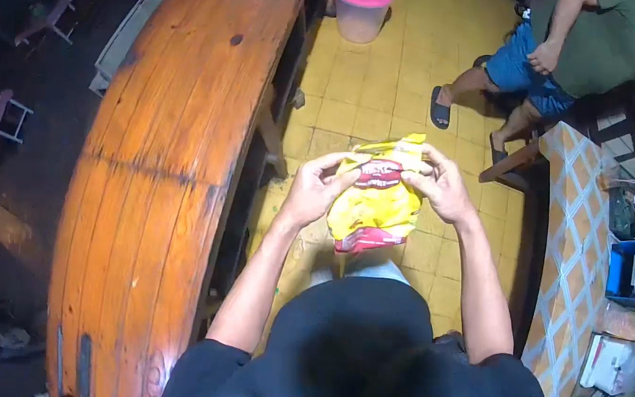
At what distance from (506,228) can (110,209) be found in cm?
182.2

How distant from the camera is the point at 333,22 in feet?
5.357

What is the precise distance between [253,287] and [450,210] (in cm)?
29.7

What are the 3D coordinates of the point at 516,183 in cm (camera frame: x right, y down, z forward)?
(112.1, -11.6, 136.1)

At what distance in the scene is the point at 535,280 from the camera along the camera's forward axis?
108.1 centimetres

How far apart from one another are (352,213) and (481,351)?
29.3 centimetres

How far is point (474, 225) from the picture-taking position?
36.4cm

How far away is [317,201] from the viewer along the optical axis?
389 millimetres

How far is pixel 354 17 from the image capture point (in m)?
1.626

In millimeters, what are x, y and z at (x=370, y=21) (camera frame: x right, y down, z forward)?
(360, -1161, 1622)

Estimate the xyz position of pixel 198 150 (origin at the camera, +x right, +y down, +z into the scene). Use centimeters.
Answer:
(-29.8, -12.8, 68.6)

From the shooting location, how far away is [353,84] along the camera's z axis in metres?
1.606

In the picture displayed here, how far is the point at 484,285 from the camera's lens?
35.4 centimetres

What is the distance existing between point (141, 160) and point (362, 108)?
1228 millimetres

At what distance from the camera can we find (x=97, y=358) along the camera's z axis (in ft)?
1.753

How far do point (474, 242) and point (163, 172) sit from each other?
700 millimetres

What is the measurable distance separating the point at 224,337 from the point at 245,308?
53mm

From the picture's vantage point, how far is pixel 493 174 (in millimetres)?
1394
